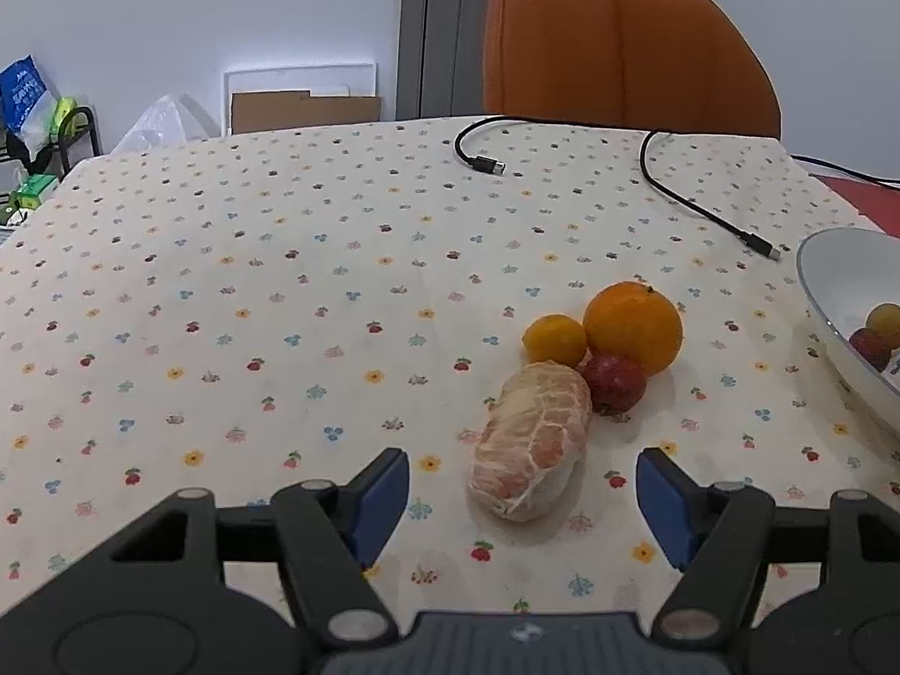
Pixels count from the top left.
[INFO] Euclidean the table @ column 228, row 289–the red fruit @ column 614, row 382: 8 in.
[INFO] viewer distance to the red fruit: 8 in.
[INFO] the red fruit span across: 1 in.
